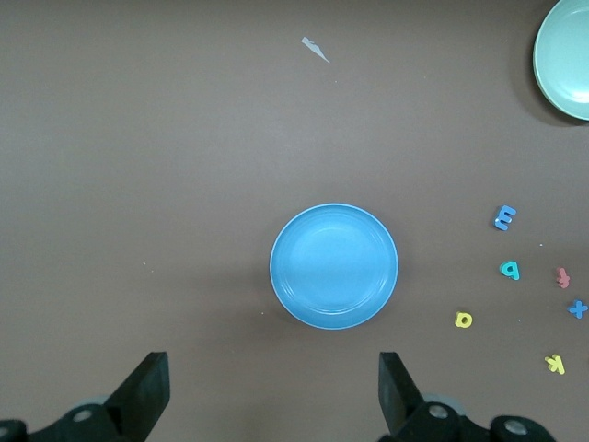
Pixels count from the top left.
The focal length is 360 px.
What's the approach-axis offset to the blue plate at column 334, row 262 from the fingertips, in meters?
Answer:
about 0.400 meters
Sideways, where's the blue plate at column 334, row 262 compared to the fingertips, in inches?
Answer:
right: 2.7 inches
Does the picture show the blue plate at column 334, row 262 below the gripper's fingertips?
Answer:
no
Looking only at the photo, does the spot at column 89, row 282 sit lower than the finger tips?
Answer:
no
